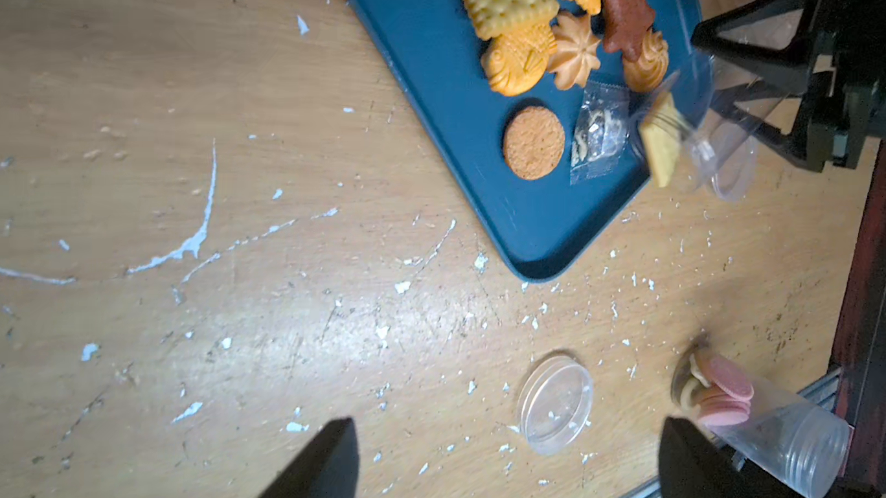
(1) Splitting the photo down the middle, which half would be safe to throw away if the brown star is needed, right or left?
Solution: left
(2) Suppose the brown star gets bumped leftward in the photo. Does that move it toward the centre?
Solution: yes
